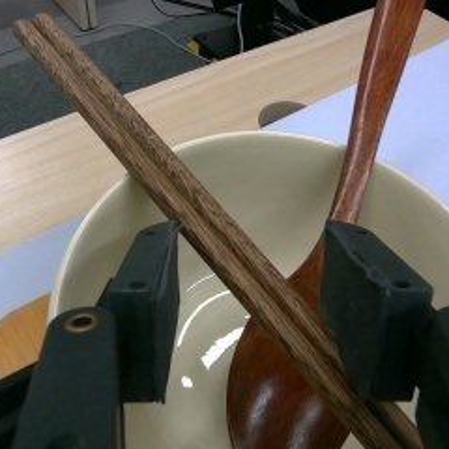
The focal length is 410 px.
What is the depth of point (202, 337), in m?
0.147
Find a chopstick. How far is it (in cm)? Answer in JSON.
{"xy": [382, 427], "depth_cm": 7.2}
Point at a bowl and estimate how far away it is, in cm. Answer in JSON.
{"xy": [270, 173], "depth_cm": 14.3}
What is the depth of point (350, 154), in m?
0.129
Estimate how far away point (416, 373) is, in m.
0.067
